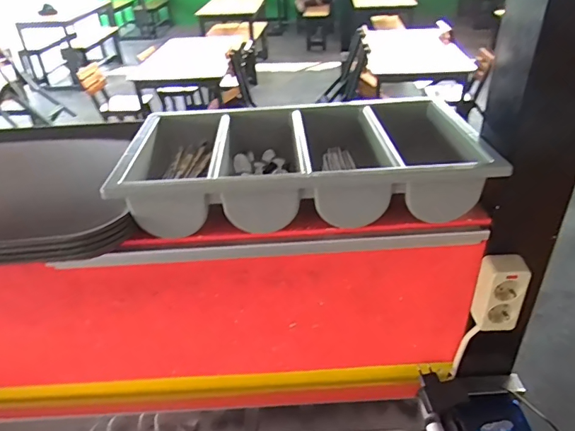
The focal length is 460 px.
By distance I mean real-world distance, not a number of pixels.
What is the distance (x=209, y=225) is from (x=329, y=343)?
300 millimetres

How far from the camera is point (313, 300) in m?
0.704

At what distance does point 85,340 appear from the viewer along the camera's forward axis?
74.6 cm

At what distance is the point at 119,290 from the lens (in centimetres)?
68.1

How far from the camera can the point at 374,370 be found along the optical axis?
30.65 inches

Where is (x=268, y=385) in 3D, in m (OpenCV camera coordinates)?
(-0.033, 0.295, 0.799)

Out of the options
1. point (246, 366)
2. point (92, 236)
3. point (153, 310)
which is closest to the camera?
point (92, 236)

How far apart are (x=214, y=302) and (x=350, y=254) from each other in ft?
0.725

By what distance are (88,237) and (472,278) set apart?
21.68 inches

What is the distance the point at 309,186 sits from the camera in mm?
573

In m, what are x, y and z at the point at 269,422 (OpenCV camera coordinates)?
(-0.034, 0.390, 0.863)

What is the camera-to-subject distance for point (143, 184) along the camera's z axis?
0.572m

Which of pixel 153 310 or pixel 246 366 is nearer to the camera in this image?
pixel 153 310

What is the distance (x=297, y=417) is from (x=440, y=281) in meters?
0.390

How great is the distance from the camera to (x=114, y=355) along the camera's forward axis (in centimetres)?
77.2

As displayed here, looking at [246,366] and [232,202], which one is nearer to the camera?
[232,202]

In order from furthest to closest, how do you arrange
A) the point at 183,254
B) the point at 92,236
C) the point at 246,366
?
the point at 246,366
the point at 183,254
the point at 92,236

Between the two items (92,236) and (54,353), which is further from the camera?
(54,353)

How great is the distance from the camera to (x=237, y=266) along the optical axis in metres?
0.658

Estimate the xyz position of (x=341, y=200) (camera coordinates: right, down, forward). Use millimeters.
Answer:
(70, -20, 591)

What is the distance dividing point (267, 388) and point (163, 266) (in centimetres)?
30.1

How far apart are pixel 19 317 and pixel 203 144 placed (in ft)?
1.318

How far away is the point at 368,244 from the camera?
63.7 centimetres
